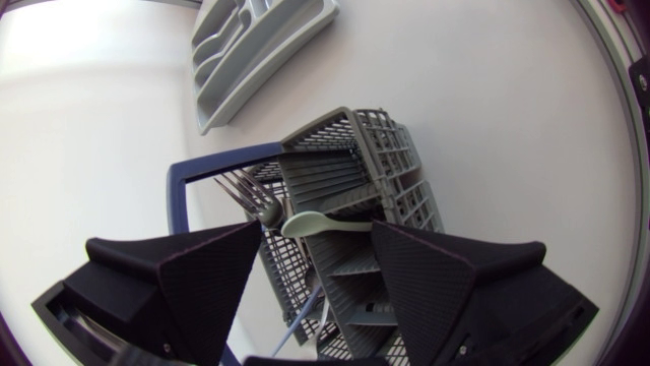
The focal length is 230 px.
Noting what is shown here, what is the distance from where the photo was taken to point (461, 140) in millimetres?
192

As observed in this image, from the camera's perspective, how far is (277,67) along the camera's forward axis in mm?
333

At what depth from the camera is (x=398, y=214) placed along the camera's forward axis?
0.128 metres

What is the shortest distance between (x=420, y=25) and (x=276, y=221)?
0.245 m

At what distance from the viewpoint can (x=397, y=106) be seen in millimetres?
232

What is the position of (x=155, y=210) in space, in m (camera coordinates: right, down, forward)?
(-0.453, 0.128, 0.531)

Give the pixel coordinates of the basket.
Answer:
(355, 153)

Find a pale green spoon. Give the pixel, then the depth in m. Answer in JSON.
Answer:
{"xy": [325, 223], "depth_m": 0.169}

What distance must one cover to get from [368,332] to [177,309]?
0.634 feet

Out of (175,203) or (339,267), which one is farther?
(339,267)

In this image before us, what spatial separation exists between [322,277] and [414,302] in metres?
0.116

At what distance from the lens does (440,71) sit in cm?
19.6

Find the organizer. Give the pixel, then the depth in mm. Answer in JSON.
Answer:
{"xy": [255, 46], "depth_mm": 350}

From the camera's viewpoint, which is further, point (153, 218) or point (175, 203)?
point (153, 218)

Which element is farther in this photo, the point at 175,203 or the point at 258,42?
the point at 258,42

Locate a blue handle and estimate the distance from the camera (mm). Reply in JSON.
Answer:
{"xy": [178, 193], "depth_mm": 109}

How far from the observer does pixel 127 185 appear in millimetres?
487

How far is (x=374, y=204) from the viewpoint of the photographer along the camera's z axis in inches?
6.21

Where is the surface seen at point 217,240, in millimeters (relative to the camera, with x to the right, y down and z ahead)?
(-31, 24, 67)

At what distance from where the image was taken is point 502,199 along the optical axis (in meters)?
0.167

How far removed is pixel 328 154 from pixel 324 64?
0.457 feet
